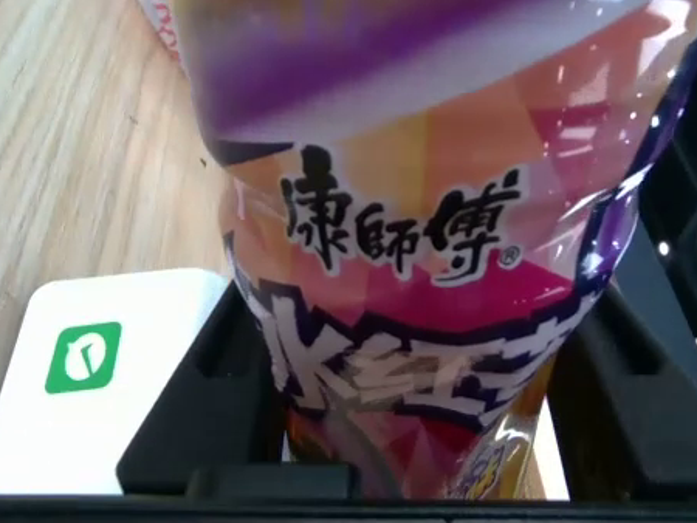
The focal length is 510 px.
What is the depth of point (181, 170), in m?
0.261
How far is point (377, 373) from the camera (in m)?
0.074
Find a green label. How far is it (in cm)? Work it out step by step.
Pixel: (82, 365)
Edges: (51, 361), (116, 354)
Apparent size = √((116 − 51)² + (361 − 354)²) = 65 px
True size ≈ 1.6 cm
Distance from the camera = focal length × true size ÷ apparent size = 510 × 1.6 ÷ 65 = 12.6 cm
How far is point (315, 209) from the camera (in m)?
0.062
